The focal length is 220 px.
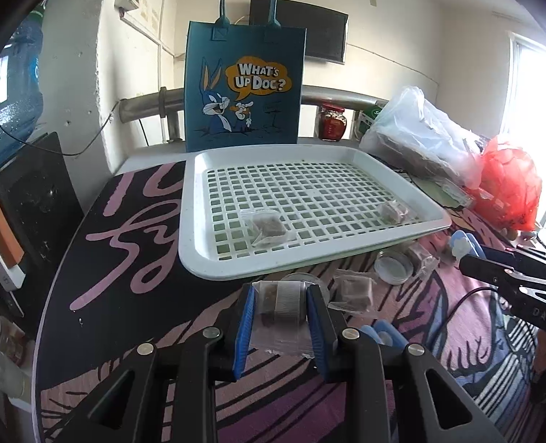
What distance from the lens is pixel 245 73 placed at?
394 millimetres

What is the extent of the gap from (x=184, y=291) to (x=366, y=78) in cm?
205.4

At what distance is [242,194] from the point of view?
27.4 centimetres

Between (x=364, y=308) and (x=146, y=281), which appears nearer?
(x=364, y=308)

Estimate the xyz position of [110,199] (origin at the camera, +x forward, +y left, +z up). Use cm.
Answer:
(27.2, 24.7, 3.8)

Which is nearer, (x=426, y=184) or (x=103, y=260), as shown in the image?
(x=103, y=260)

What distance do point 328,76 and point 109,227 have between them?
1797 millimetres

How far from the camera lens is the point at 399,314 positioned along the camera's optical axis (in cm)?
15.6

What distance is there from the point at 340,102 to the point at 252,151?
1.266 feet

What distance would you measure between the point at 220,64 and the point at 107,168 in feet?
1.04

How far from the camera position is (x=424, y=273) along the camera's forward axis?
18.2cm

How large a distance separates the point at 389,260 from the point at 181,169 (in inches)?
13.03

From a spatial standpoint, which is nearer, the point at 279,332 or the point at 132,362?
the point at 132,362

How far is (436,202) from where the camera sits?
12.87 inches

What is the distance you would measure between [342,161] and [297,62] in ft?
0.81

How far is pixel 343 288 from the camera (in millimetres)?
159

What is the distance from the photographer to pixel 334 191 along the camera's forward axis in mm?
295

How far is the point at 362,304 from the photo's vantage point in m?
0.14

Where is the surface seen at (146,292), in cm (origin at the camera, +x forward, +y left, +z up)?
(15.9, 10.7, -5.9)

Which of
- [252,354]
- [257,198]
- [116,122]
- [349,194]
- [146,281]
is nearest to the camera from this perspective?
[252,354]

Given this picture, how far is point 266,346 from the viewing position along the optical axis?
0.11 metres

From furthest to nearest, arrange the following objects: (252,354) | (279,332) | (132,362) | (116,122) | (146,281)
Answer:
(116,122) > (146,281) > (252,354) > (279,332) > (132,362)

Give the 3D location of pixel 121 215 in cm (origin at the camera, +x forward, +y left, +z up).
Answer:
(24.2, 19.7, 1.1)
